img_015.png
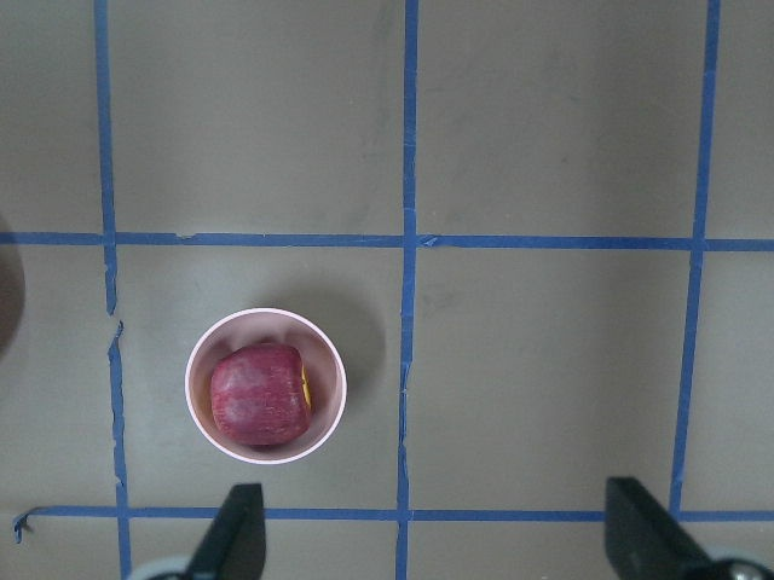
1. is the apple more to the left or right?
left
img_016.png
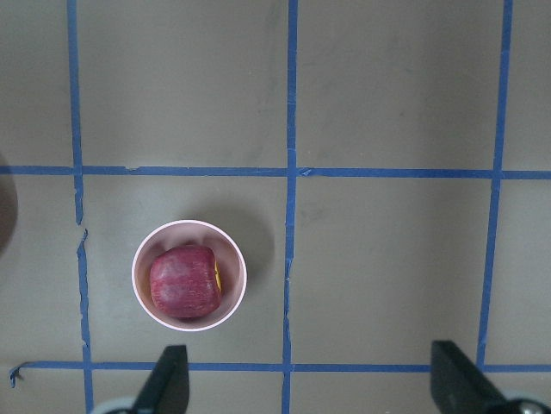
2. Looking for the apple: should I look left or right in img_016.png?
left
